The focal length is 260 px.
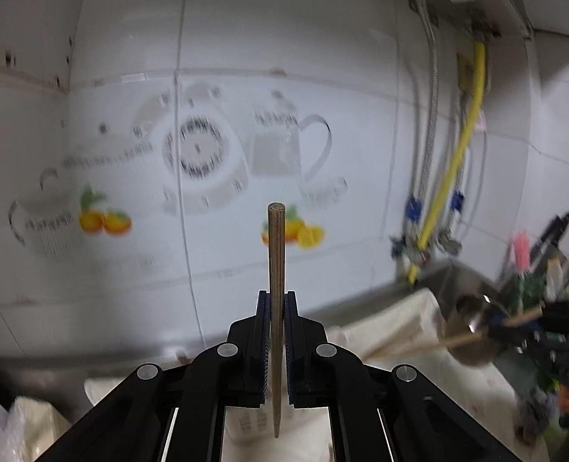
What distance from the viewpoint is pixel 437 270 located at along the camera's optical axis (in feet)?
1.880

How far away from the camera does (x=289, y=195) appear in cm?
33.6

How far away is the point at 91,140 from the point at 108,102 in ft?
0.142

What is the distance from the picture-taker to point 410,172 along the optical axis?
0.426 meters

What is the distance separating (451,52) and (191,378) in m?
0.667

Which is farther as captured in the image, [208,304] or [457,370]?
[457,370]

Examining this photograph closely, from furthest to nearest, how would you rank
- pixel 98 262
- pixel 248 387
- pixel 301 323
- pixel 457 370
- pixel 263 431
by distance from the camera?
1. pixel 457 370
2. pixel 263 431
3. pixel 98 262
4. pixel 301 323
5. pixel 248 387

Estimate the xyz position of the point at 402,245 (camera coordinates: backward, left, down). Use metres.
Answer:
(-0.465, -0.230, 0.028)

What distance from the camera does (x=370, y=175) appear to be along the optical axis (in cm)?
38.6

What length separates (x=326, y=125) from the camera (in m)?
0.320

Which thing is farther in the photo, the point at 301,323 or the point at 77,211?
the point at 77,211

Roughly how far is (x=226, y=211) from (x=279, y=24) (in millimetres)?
246

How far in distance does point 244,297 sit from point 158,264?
0.440 feet

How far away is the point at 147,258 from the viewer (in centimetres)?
28.0

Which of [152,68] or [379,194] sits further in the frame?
[379,194]

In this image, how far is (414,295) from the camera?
0.542 meters

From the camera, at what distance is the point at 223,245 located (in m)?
0.319

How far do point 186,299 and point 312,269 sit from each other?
19.4 centimetres

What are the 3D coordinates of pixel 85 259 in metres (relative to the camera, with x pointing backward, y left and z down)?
(-0.241, 0.237, 0.033)

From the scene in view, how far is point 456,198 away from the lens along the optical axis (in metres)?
0.458

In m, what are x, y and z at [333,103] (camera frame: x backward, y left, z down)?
(-0.312, -0.066, -0.170)

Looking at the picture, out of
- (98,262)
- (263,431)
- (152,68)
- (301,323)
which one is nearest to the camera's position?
(301,323)

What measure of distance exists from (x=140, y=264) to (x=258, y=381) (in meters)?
0.266
